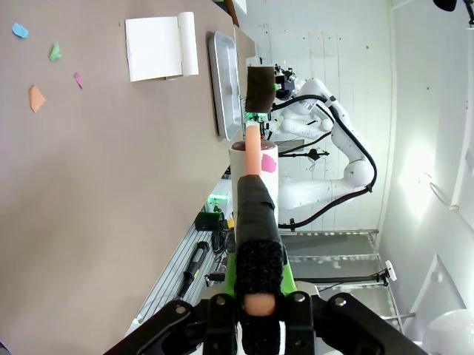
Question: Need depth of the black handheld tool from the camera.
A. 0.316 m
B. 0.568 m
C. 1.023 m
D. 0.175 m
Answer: C

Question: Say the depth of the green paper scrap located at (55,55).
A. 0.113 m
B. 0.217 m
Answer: B

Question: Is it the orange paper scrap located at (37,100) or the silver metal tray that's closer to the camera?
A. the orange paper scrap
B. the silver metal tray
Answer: A

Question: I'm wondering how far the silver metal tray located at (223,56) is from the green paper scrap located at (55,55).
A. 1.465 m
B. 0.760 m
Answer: B

